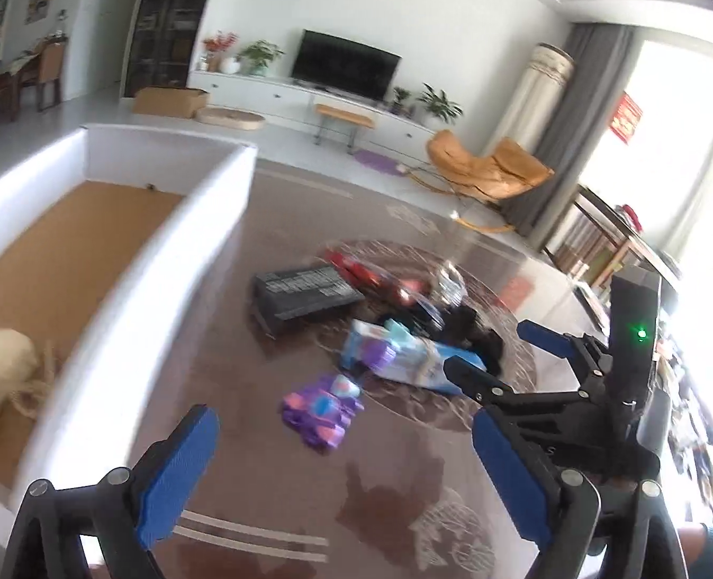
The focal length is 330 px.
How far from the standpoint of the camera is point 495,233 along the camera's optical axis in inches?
97.32

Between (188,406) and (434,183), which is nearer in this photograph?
(188,406)

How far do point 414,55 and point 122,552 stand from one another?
133.51 inches

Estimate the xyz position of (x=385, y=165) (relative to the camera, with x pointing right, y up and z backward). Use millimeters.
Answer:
(253, 1060, -2652)

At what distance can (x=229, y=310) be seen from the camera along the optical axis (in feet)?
1.056

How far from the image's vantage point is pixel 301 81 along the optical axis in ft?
8.537

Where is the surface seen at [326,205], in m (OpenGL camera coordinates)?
(-0.052, 0.151, -0.567)

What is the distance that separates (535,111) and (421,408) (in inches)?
127.50

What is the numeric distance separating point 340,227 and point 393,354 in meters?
0.288

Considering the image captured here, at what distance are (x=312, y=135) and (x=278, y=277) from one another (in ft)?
9.186

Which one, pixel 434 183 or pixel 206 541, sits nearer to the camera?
pixel 206 541

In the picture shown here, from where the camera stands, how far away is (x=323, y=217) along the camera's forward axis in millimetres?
529

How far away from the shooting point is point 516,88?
259.0 centimetres

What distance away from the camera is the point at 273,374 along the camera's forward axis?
28.5cm

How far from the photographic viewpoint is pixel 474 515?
236 mm

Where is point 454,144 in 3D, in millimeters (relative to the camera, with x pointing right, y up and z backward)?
(757, 1120, -2258)

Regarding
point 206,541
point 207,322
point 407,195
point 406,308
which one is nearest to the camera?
point 206,541

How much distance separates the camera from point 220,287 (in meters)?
0.341

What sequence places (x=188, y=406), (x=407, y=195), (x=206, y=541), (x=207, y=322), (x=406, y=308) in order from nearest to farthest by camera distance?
(x=206, y=541)
(x=188, y=406)
(x=207, y=322)
(x=406, y=308)
(x=407, y=195)

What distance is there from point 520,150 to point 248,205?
2578 millimetres

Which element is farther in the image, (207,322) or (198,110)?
(198,110)

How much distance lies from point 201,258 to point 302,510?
26.1cm

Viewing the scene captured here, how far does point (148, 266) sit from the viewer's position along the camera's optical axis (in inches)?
7.37
